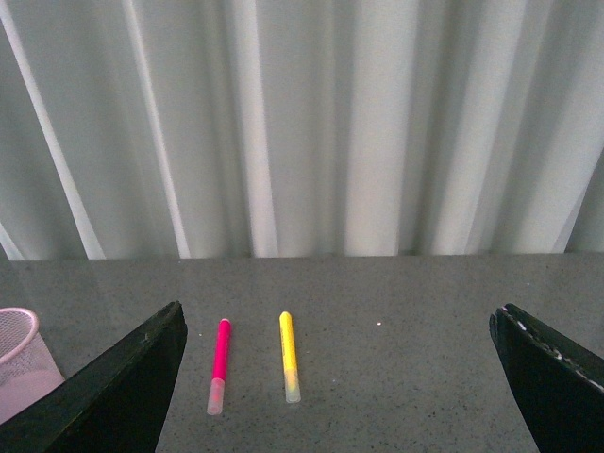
Q: How much more must the gripper move forward for its fingers to be level with the yellow marker at (288, 346)? I need it in inches. A rough figure will do. Return JSON.
A: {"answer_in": 10}
Q: What move in the plane at right angles to the fingers makes the tool tip face the yellow marker at (288, 346) head-on? I need it in inches. A rough figure will do. Return JSON. Use signs: + is left and up.
A: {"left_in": 1, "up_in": -11}
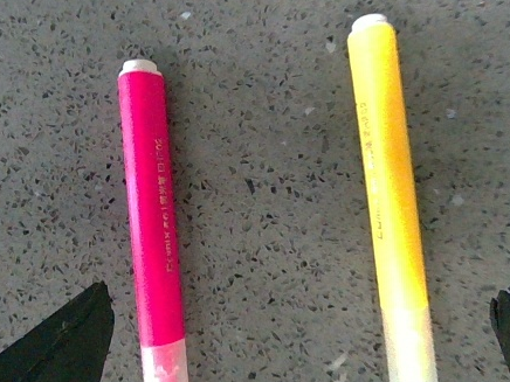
Q: How much more must the gripper move forward for its fingers to be level with the yellow marker at (371, 42)? I need it in inches. A rough figure will do. Return JSON.
A: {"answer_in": 3}
